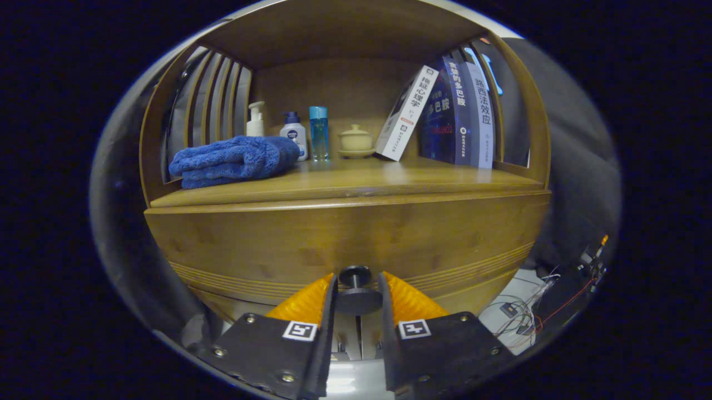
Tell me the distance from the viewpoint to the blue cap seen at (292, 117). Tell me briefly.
Roughly 35.2 centimetres.
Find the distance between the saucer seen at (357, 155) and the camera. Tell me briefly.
About 35.9 centimetres from the camera.
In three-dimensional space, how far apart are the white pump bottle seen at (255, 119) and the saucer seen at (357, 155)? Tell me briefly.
Just about 26.7 centimetres.
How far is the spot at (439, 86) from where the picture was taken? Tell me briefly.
It's roughly 25.1 centimetres from the lens.
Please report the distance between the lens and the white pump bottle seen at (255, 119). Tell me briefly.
I'd estimate 32.8 centimetres.
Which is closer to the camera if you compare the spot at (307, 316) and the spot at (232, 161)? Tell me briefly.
It's the spot at (307, 316).
